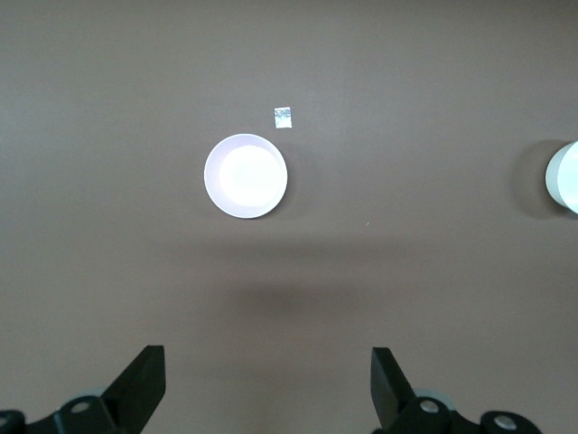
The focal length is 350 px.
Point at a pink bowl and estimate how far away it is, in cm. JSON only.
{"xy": [245, 174], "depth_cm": 54.2}
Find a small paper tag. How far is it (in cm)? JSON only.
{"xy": [283, 117], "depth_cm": 52.8}
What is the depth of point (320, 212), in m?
0.547
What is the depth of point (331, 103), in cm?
52.2
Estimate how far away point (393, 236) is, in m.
0.548
